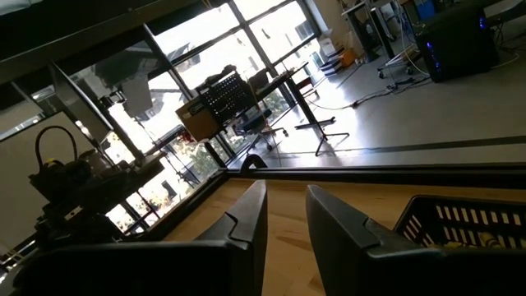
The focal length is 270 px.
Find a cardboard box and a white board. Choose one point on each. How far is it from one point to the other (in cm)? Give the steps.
Cardboard box: pixel (198, 120), depth ≈ 250.6 cm
White board: pixel (22, 209), depth ≈ 258.1 cm
Offset across the image ≈ 194.8 cm
Depth offset = 258.1 − 250.6 = 7.5 cm
Distance = √(offset across the image² + depth offset²) = √(194.8² + 7.5²) = 194.9 cm
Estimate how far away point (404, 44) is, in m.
3.671
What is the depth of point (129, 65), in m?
3.633
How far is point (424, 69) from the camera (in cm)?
308.5
